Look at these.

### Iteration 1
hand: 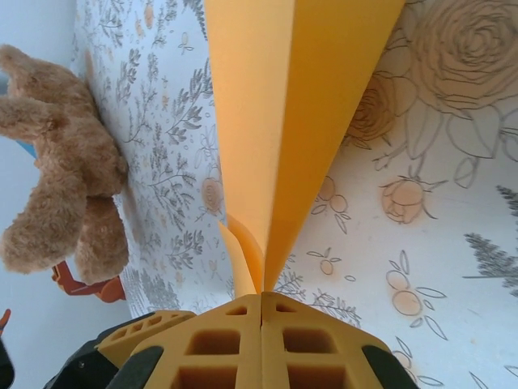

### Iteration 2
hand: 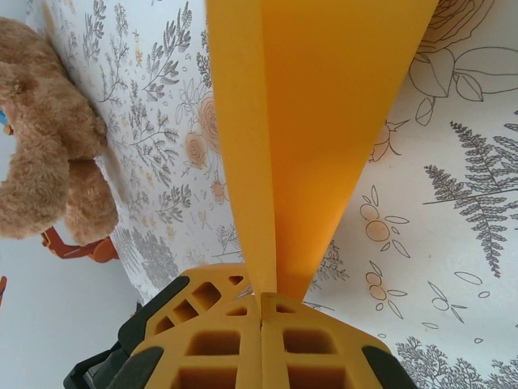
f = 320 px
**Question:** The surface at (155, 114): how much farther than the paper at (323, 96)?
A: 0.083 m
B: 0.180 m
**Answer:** B

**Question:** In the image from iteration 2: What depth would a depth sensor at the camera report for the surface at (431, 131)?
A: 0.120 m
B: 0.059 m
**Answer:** A

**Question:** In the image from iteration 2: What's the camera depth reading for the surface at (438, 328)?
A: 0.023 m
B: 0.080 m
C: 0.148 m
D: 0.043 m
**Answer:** C

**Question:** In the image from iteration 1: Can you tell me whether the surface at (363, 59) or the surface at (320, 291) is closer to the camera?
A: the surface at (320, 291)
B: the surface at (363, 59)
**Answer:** B

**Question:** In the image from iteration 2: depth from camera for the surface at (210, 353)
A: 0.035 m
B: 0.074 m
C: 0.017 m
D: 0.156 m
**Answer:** B

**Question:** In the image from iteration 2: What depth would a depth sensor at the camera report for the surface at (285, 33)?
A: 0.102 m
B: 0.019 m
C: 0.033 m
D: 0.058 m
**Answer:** A

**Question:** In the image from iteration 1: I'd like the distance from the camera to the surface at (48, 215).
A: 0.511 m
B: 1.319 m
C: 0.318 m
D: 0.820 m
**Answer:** C

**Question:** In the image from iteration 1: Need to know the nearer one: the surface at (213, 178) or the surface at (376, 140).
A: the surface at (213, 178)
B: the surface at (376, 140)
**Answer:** B

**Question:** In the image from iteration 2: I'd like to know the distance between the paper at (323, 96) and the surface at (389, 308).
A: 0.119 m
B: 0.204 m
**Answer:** A

